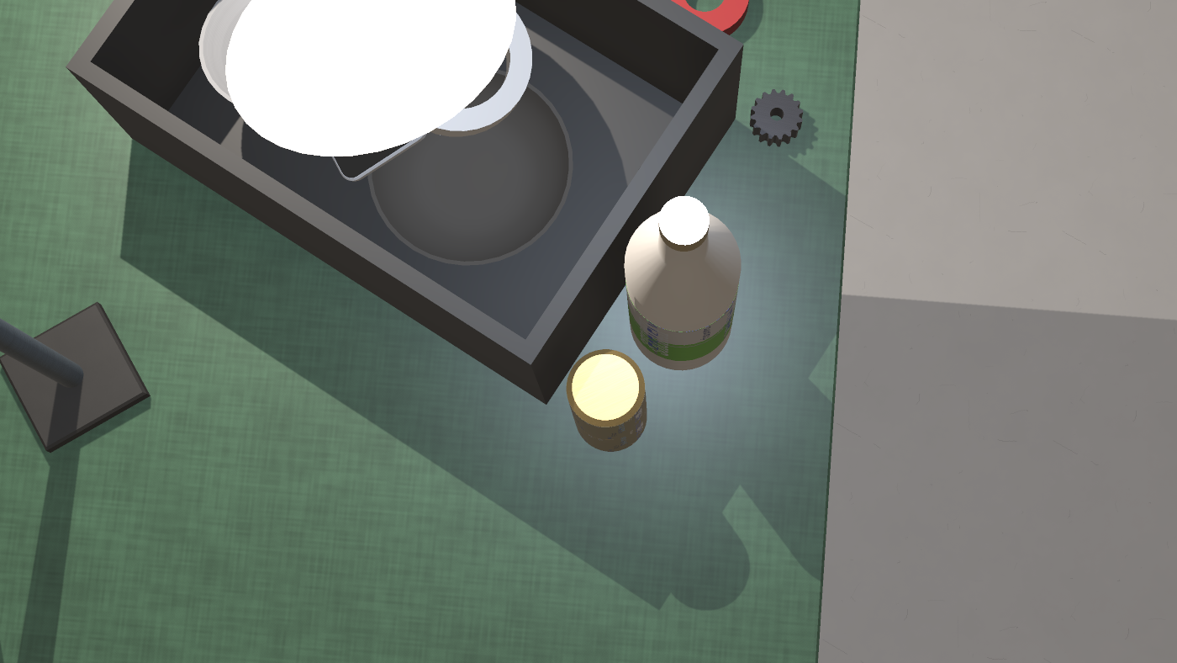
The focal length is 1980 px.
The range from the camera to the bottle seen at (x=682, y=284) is 1.25 metres.
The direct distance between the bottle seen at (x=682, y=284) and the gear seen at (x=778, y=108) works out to 0.28 metres.
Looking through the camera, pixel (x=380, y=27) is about 1.39 metres away.
